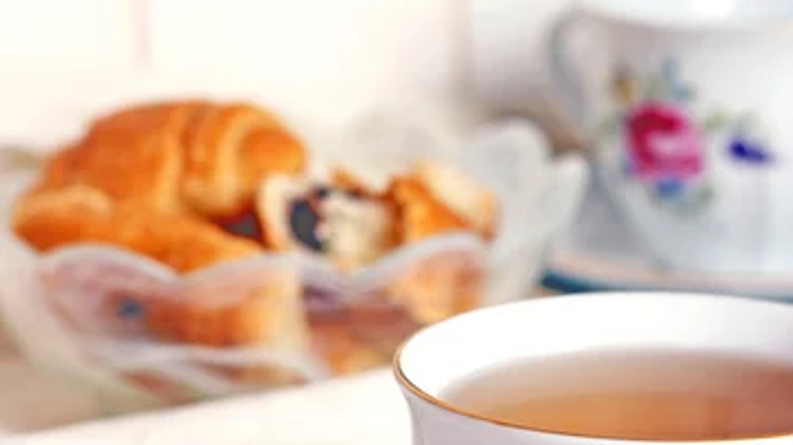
From the lens, the croissant at 179,251 is about 79.2 centimeters away.
Pixel 762,352 appears at a camera distance of 63.1 centimeters.
Of pixel 673,59 and pixel 416,86, the shallower in depth is pixel 673,59.
Looking through the camera, pixel 642,130 is about 90.5 centimeters away.
Measured point to point, the croissant at 179,251 and pixel 416,86 are 26.1 centimeters apart.
